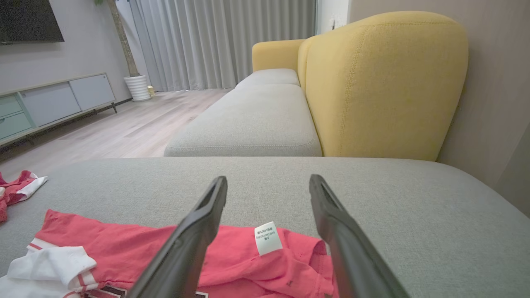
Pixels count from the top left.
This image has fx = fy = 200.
Sliding the white ribbed pot at (137, 82) over to the care label would move it in the image in this vertical direction: down.
For the white ribbed pot at (137, 82) versus the cloth at (287, 272) in the camera frame, the vertical direction is up.
In distance from the camera, the care label compared with the white ribbed pot at (137, 82) is closer.
To place the cloth at (287, 272) at the white ribbed pot at (137, 82), the robot would have to move it horizontally to the left in the image.
If the robot picked up the white ribbed pot at (137, 82), it would carry it to the care label by moving it to the right in the frame.
With the cloth at (287, 272) as reference, camera depth of the white ribbed pot at (137, 82): farther.
